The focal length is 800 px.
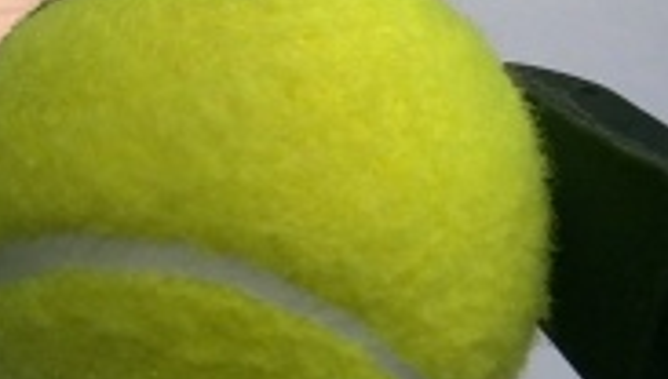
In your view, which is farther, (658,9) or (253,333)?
(658,9)

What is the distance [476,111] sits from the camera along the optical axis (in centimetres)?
8.4

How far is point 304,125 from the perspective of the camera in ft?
0.236

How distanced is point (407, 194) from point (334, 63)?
1.4cm

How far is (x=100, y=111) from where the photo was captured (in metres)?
0.072

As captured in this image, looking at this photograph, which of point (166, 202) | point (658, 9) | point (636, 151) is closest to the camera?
point (166, 202)

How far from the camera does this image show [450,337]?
0.079 m

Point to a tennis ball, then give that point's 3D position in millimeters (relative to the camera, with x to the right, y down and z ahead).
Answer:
(239,231), at (-8, 4, 70)

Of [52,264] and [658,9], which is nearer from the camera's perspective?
[52,264]

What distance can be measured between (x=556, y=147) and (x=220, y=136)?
1.93 inches

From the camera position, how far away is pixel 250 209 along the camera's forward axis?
0.070 meters

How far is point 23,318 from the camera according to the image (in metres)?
0.074

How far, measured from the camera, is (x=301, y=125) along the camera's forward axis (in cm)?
7.2

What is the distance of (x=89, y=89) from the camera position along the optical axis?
0.240ft

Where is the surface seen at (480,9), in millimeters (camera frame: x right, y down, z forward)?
(81, -104, 481)

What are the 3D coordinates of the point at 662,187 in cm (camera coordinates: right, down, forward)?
(3.2, 0.0, 8.8)

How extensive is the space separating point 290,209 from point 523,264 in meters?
0.029
